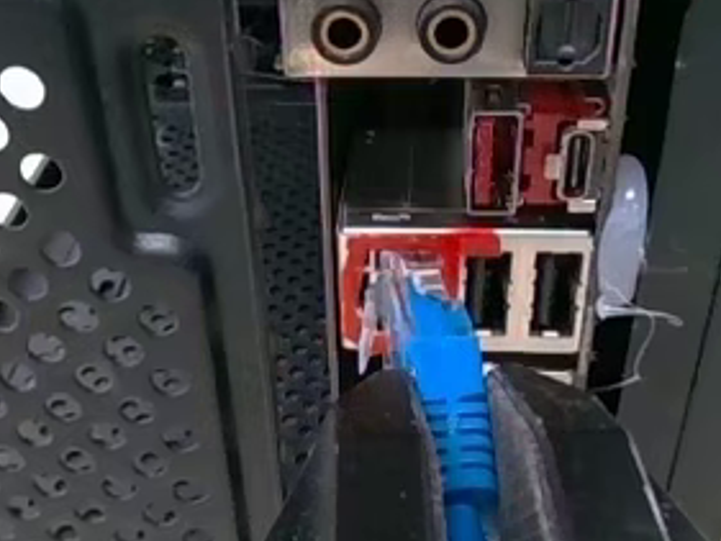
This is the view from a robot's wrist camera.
1. Find the distance between the port seen at (370, 285) and the camera. A rough figure will do.
127 millimeters
2. Say the depth of the point at (198, 62). A rough figure will do.
109 millimeters
3. Farther one, the point at (168, 408) or the point at (596, 539)?
the point at (168, 408)
4. Compute the depth of the point at (103, 175) in camera coordinates. A rough figure will do.
118 millimeters
5. Tell me the distance from the camera to the point at (509, 93). A rough figure will do.
119 millimeters
6. What's the camera depth reading for the point at (70, 49)? A rough figure will do.
106 millimeters
